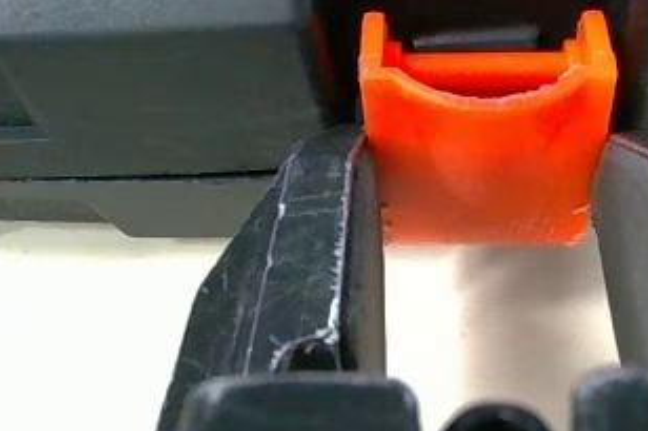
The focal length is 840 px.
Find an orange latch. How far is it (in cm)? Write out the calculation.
Position in the image: (484, 137)
Endpoints: (367, 129), (609, 126)
Size in pixels = √((609 − 367)² + (129 − 126)²) = 242 px
Real size ≈ 2.9 cm
Distance = focal length × real size ÷ size in pixels = 840 × 2.9 ÷ 242 = 10.1 cm
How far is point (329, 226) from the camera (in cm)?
7.6
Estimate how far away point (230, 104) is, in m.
0.101
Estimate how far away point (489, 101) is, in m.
0.095
